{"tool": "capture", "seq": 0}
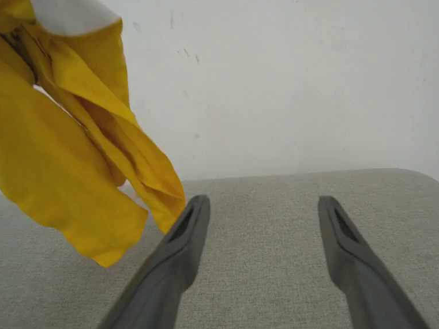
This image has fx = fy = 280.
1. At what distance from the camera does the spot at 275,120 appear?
About 22.6 inches.
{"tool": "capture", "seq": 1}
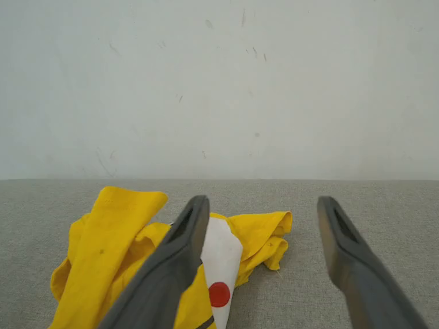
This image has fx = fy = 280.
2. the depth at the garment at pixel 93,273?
Roughly 8.5 inches from the viewpoint.
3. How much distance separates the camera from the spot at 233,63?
Roughly 21.1 inches from the viewpoint.
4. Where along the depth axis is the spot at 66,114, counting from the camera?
That's 27.3 inches.
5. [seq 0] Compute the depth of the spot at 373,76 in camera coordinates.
20.1 inches.
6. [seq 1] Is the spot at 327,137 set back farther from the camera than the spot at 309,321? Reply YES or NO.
YES
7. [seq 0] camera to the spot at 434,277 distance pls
It's about 10.0 inches away.
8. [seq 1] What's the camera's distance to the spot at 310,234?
Around 13.2 inches.
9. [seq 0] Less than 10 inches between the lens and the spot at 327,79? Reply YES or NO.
NO
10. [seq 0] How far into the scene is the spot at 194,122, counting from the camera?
Depth: 23.6 inches.
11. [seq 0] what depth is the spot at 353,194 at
Approximately 16.0 inches.
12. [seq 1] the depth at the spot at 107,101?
About 25.5 inches from the camera.
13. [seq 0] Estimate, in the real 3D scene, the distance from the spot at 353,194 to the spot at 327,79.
The distance is about 9.5 inches.
